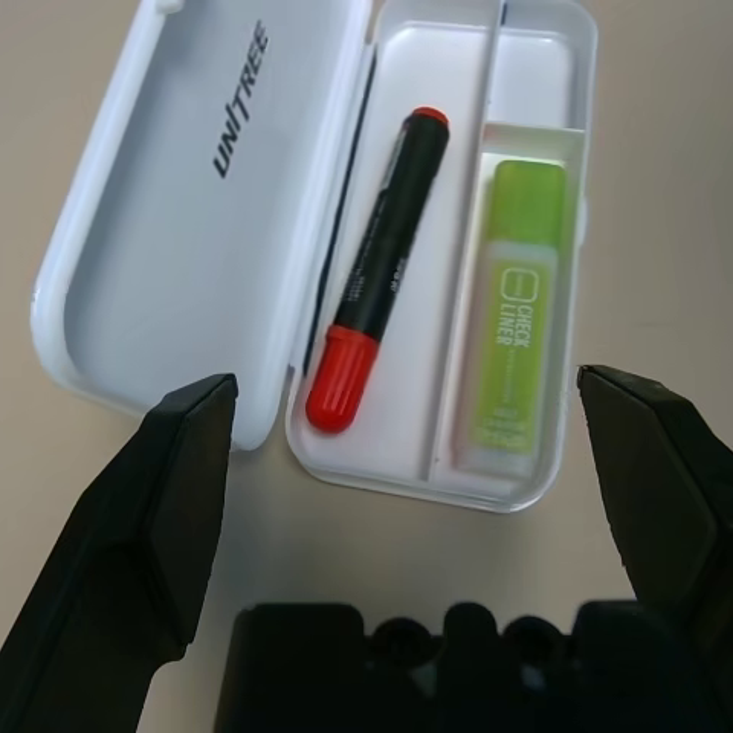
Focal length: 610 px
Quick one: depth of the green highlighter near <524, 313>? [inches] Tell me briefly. The range from the camera to the green highlighter near <524, 313> is 7.9 in.
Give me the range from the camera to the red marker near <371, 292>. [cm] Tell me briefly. The z-distance from the camera to the red marker near <371, 292> is 19.5 cm.
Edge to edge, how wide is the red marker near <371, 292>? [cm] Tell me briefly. The physical width of the red marker near <371, 292> comes out to 1.6 cm.
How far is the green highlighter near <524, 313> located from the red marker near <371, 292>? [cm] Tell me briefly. distance from the green highlighter near <524, 313> to the red marker near <371, 292> is roughly 5.1 cm
